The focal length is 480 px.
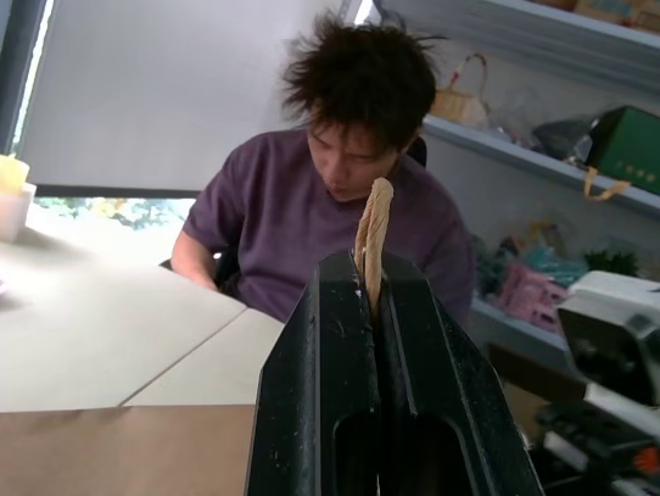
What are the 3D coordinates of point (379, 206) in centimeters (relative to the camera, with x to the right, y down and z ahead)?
(0.9, -0.8, 8.9)

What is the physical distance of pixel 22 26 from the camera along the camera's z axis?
821 mm

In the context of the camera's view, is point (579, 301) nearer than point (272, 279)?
Yes

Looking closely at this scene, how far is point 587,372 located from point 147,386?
1.111ft

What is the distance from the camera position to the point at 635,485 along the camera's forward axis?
179mm

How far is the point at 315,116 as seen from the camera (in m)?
0.692

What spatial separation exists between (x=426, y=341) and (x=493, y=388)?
0.035ft

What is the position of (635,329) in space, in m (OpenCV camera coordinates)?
(0.115, 0.031, 0.185)

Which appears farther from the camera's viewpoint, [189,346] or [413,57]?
[413,57]

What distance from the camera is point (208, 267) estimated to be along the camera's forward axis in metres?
0.922

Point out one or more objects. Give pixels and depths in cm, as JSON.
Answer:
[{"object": "purple shirt", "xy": [322, 235], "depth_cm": 84.6}]

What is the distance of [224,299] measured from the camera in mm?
674

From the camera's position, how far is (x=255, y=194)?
0.883m

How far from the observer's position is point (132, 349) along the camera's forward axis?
0.452m

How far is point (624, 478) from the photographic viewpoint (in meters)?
0.181

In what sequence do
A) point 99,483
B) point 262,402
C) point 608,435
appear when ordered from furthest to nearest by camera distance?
point 99,483, point 608,435, point 262,402

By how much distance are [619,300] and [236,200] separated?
78.1 cm

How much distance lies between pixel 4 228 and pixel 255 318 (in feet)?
1.076
